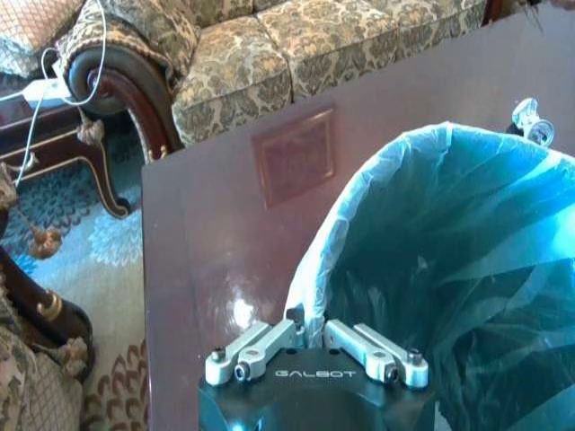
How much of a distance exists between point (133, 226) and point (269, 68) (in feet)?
2.883

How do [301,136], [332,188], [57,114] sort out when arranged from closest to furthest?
1. [332,188]
2. [301,136]
3. [57,114]

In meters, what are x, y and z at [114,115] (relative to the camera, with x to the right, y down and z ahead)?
(-0.722, -0.311, 1.187)

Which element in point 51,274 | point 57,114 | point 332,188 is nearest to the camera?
point 332,188

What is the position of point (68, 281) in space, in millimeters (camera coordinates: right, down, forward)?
(-1024, 223, 1332)

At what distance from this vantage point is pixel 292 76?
1283mm

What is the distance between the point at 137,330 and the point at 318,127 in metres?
0.926

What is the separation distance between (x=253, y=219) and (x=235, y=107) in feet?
2.217

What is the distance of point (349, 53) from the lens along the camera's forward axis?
130.4 centimetres

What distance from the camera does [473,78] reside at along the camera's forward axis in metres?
0.921

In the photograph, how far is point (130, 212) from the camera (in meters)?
1.496

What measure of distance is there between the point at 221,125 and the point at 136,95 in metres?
0.333

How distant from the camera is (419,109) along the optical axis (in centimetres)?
86.2

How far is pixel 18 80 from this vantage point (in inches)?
50.56

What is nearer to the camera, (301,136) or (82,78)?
(301,136)

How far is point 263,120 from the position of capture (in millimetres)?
927

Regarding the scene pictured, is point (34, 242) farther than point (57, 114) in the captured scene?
No

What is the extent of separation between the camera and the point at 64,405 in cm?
93.0

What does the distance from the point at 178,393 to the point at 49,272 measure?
1321 millimetres

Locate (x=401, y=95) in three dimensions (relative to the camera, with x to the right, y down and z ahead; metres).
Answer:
(0.346, -0.287, 0.917)

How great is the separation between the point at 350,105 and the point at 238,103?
53.1cm

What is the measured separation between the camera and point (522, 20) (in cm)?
110.4

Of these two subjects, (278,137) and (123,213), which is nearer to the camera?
(278,137)
